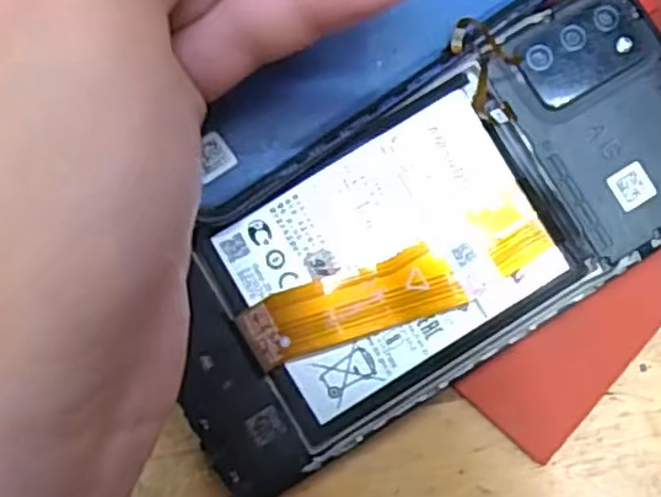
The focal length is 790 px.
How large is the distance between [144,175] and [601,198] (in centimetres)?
12.8

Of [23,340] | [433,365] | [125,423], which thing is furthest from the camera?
[433,365]

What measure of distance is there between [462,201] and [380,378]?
5.0 cm

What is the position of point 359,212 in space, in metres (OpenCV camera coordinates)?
(0.008, -0.010, 0.207)

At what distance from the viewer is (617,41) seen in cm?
20.4

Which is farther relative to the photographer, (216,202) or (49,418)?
(216,202)

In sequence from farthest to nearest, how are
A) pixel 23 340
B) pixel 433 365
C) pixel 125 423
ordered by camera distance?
pixel 433 365, pixel 125 423, pixel 23 340

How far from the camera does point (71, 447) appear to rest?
0.12 metres

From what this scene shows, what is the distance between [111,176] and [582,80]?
138mm

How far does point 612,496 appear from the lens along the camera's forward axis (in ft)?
0.68

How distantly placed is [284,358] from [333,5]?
0.292 feet

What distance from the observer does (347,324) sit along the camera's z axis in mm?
200

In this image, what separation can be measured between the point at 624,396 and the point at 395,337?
0.07 metres

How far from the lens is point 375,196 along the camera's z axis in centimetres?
20.7

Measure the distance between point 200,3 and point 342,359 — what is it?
3.63 inches

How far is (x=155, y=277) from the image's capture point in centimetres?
12.5

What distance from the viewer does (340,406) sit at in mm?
202

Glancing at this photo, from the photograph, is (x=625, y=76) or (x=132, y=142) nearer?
(x=132, y=142)

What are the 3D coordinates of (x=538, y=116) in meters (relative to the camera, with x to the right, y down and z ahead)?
(0.056, -0.035, 0.205)

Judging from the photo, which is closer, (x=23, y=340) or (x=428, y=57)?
(x=23, y=340)

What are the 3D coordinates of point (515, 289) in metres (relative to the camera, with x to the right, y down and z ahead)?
(0.048, 0.011, 0.201)

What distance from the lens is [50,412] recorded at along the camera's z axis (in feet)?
0.38

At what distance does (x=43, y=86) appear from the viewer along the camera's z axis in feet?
0.35
